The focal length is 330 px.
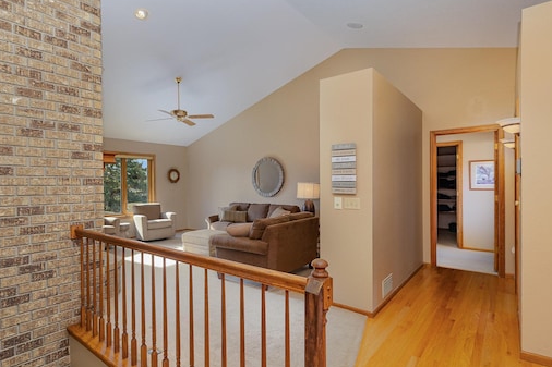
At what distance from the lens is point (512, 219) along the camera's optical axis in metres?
4.54

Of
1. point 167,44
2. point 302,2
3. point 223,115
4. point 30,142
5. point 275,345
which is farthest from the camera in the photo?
point 223,115

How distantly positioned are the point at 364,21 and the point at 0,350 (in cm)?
475

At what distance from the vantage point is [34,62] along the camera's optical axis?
2177mm

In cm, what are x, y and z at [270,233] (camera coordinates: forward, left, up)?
(408, 9, -62)

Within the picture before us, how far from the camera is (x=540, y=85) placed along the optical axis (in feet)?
8.01

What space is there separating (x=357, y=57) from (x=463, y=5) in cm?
275

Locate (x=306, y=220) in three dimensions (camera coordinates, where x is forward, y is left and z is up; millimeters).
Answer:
(4834, -422, -542)

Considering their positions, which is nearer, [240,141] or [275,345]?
[275,345]

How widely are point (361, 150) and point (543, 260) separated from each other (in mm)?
1608

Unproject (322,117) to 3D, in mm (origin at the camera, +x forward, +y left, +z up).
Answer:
(3666, -496, 729)

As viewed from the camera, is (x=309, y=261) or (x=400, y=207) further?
(x=309, y=261)

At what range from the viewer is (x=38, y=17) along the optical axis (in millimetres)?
2194

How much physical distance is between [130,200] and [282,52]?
5.06m

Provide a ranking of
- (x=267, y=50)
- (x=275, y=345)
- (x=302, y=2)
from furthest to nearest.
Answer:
(x=267, y=50) → (x=302, y=2) → (x=275, y=345)

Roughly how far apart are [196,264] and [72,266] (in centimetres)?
146

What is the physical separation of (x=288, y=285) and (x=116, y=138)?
7243 mm

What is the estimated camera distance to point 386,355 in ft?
8.32

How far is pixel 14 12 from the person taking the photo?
2.07m

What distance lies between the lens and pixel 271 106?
730 cm

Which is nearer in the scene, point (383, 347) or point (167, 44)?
point (383, 347)

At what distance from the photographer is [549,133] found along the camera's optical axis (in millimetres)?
2402

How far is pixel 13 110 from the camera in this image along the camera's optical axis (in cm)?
208
